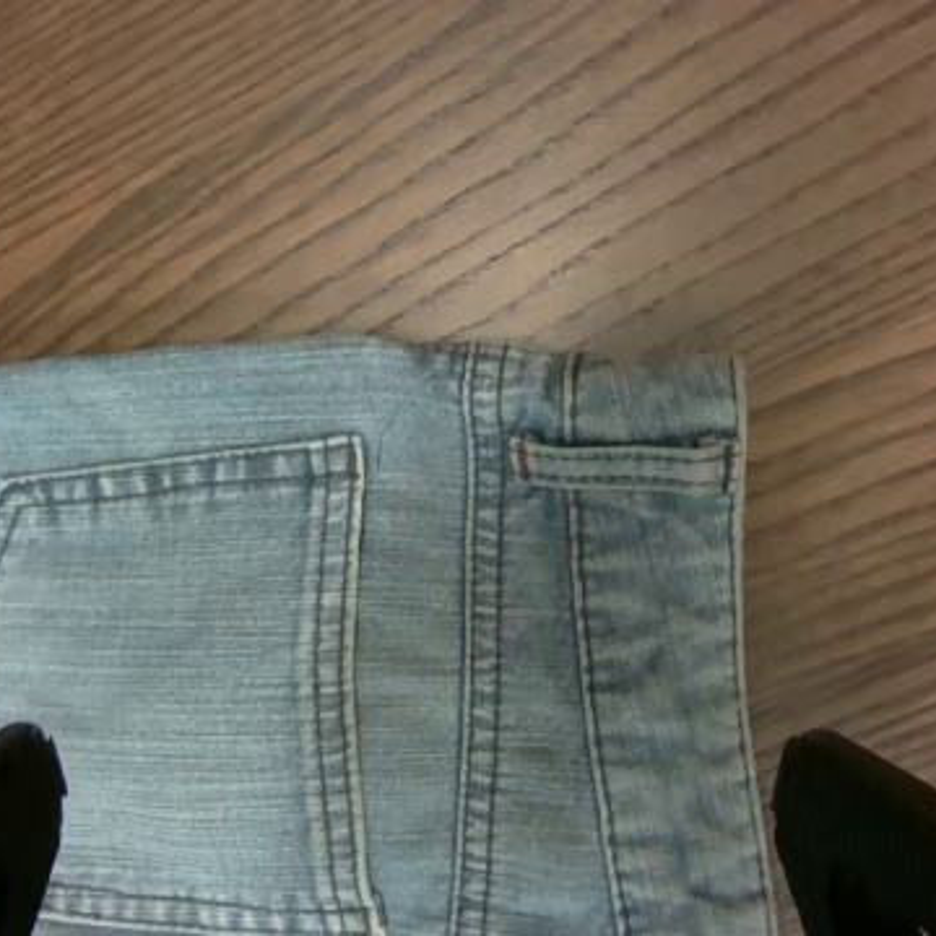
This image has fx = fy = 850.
What is the distance that the fingertips are from the back pocket? Answer in m. Round it. Tell me briefly. -> The back pocket is located 0.17 metres from the end effector's fingertips.
